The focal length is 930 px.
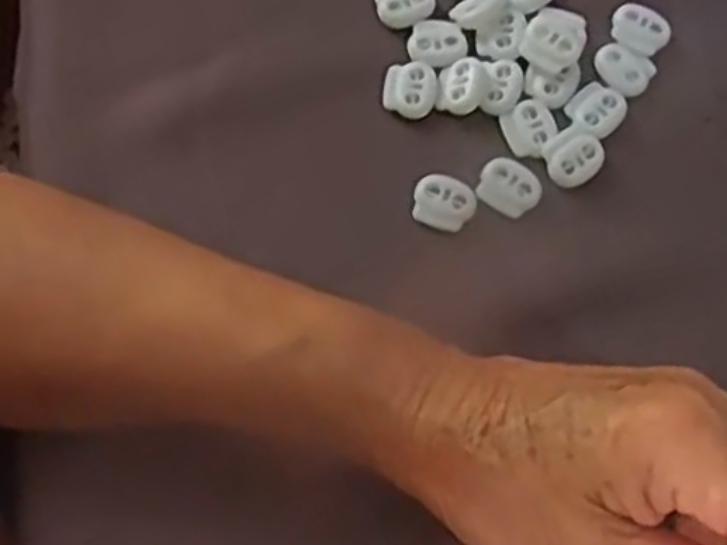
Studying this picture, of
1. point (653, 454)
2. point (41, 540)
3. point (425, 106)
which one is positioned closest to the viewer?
point (653, 454)

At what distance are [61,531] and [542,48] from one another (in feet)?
0.771

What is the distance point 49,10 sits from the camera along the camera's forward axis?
377mm

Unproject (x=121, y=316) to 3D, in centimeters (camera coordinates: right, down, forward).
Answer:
(-6.8, 1.3, 26.9)

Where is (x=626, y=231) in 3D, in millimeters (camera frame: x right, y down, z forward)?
(94, -15, 327)

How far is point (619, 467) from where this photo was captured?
226 millimetres

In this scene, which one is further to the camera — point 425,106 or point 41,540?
point 425,106

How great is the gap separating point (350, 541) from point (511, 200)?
0.130m

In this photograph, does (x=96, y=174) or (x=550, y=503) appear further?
(x=96, y=174)

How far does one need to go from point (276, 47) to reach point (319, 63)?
0.064 ft

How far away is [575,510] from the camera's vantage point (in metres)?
0.230

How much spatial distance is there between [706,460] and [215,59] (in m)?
0.229

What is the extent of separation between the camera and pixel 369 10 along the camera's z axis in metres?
0.357

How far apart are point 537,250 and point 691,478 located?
0.398ft

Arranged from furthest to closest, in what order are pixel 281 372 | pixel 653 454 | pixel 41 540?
pixel 41 540
pixel 281 372
pixel 653 454

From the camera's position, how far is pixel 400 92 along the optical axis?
13.56 inches

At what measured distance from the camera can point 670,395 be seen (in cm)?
22.9

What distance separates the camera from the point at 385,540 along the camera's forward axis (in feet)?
0.944

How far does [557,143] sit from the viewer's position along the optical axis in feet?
1.093

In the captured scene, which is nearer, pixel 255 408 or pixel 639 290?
pixel 255 408

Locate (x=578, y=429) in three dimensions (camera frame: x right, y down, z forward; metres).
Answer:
(0.054, 0.039, 0.230)

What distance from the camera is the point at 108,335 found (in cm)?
26.5

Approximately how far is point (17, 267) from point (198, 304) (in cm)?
5.1
